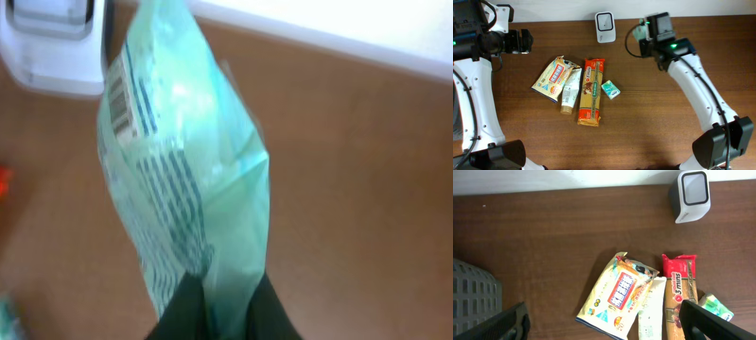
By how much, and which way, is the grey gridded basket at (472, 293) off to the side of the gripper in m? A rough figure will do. Roughly 0.25 meters left for the grey gridded basket at (472, 293).
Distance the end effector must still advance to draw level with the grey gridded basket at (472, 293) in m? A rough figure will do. The grey gridded basket at (472, 293): 0.15 meters.
